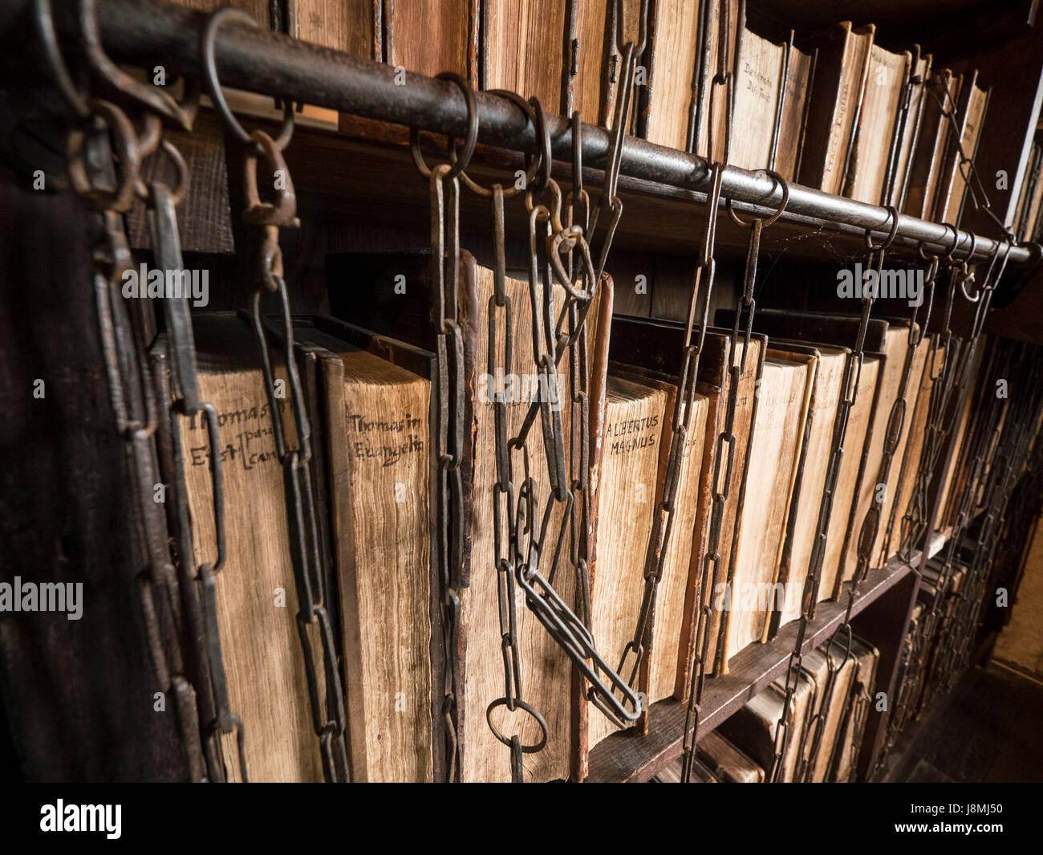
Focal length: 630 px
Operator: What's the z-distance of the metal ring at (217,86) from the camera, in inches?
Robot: 9.5
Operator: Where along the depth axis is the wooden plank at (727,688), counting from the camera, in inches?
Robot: 24.4
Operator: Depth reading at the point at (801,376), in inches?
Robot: 23.2
